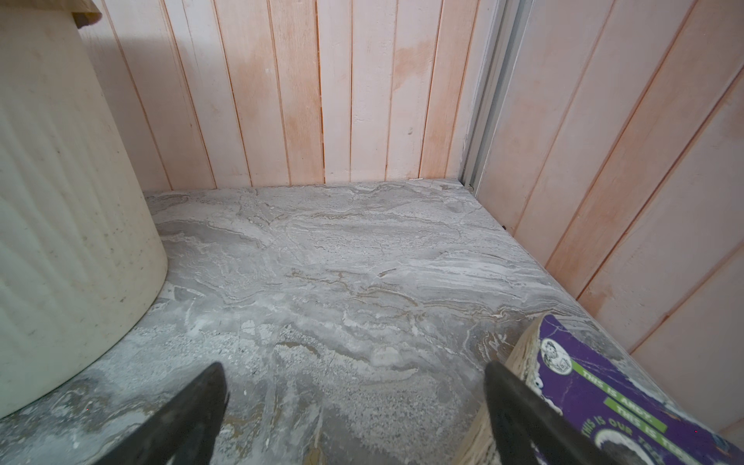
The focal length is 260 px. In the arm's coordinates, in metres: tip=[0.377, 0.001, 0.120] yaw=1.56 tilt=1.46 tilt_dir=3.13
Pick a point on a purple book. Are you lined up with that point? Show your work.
Purple book: pixel (604, 394)
Where the gripper would land if lowered vertically: below the picture
Gap right in the picture ≈ 0.164 m
Gap up in the picture ≈ 0.032 m
Picture right, in the arm's axes = (cos(yaw), sin(yaw)) = (cos(1.56), sin(1.56)) = (0.011, 1.000)
Picture up, in the arm's axes = (-sin(yaw), cos(yaw)) = (-1.000, 0.011)
Move = gap right × picture right + gap up × picture up = 0.164 × (0.011, 1.000) + 0.032 × (-1.000, 0.011) = (-0.030, 0.164) m
Goal = tip + move = (0.377, 0.001) + (-0.030, 0.164) = (0.347, 0.165) m
Distance to move = √((-0.030)² + 0.164²) = 0.167 m
Lined up (within 0.02 m)? 0.167 ≥ 0.02, so no
